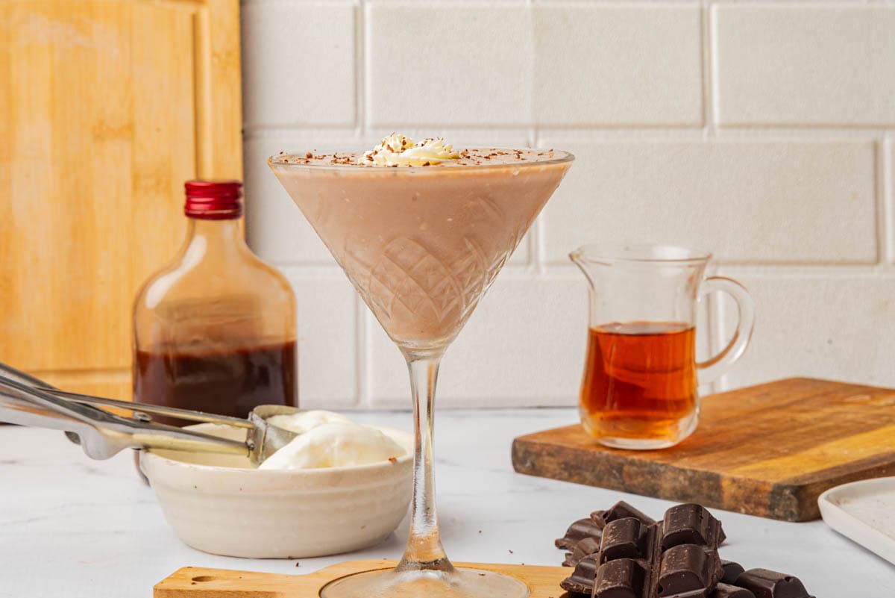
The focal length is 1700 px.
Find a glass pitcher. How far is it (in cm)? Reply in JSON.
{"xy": [649, 343], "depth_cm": 83.1}
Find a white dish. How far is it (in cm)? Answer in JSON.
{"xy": [277, 502], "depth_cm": 69.7}
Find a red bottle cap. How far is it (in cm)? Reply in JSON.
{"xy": [213, 199], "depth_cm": 82.1}
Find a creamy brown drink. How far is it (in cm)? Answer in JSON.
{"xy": [422, 225], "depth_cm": 62.7}
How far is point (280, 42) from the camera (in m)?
1.042
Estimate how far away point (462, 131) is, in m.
1.056
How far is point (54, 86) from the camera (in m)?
1.009
